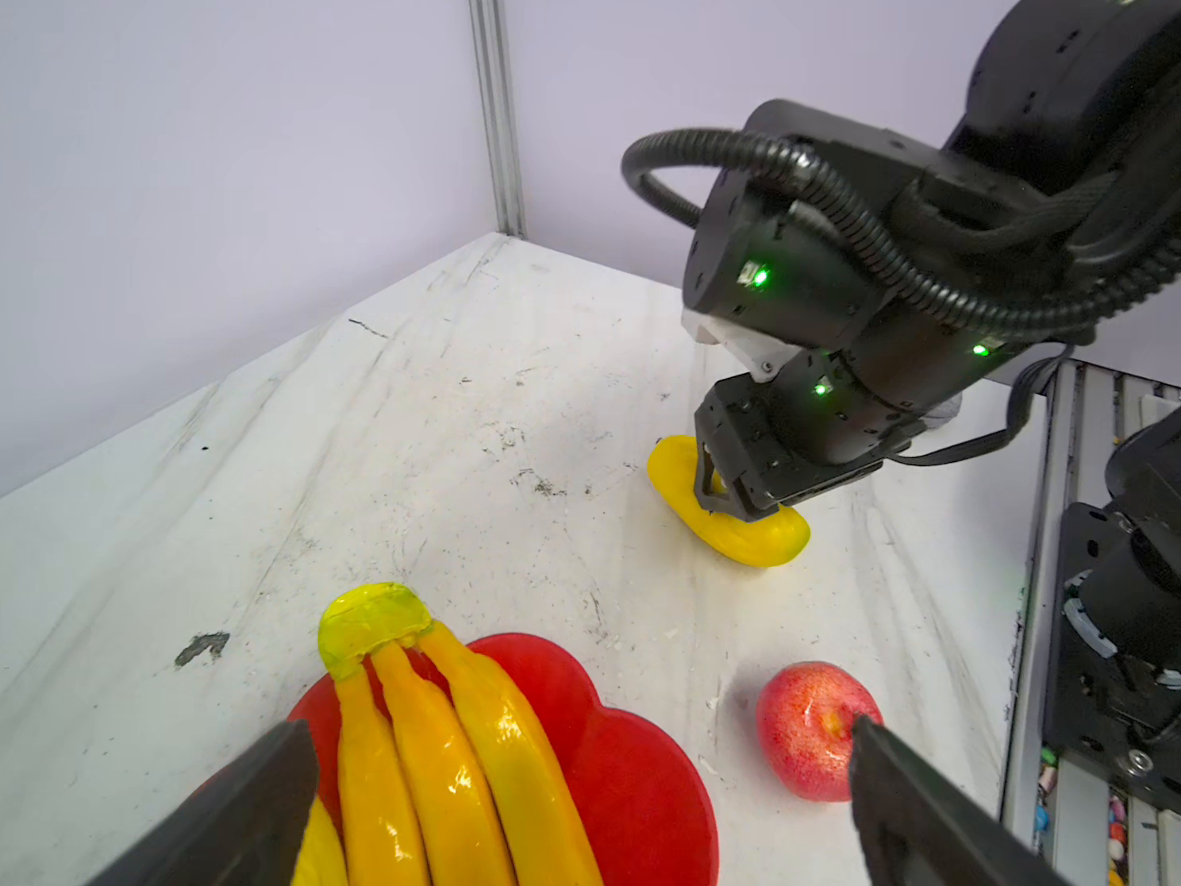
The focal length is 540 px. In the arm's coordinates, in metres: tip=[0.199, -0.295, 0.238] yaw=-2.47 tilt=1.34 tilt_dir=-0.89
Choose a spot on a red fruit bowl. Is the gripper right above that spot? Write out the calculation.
Red fruit bowl: at (628, 775)
Spot straight below the gripper: below the image
Gap right in the image: about 0.015 m
Gap up in the image: about 0.066 m
Image right, in the arm's axes = (cos(yaw), sin(yaw)) = (cos(-2.47), sin(-2.47)) = (-0.783, -0.622)
Image up, in the arm's axes = (-sin(yaw), cos(yaw)) = (0.622, -0.783)
Move = gap right * image right + gap up * image up = 0.015 * (-0.783, -0.622) + 0.066 * (0.622, -0.783) = (0.029, -0.061) m
Goal = tip + move = (0.199, -0.295) + (0.029, -0.061) = (0.228, -0.356) m
Distance to move = sqrt(0.029^2 + (-0.061)^2) = 0.068 m
Lined up (within 0.02 m)? 0.068 >= 0.02, so no
